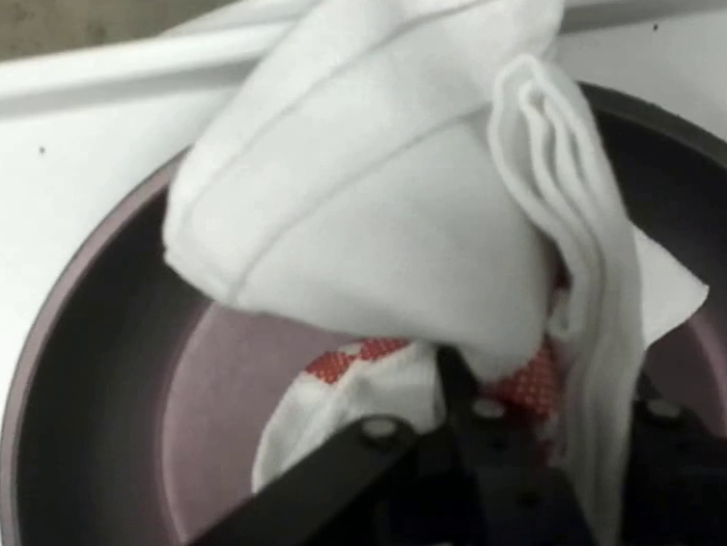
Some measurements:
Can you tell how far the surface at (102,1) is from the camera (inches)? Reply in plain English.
The distance between the lens and the surface at (102,1) is 42.5 inches.
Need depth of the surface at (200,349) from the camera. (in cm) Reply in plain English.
The distance between the lens and the surface at (200,349) is 29.8 centimeters.
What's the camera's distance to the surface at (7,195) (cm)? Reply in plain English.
Looking through the camera, the surface at (7,195) is about 29.8 centimeters away.
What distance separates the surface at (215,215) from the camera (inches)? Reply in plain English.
The surface at (215,215) lies at roughly 5.8 inches from the camera.
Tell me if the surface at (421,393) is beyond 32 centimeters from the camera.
Nope.
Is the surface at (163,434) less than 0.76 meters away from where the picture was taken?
Yep.
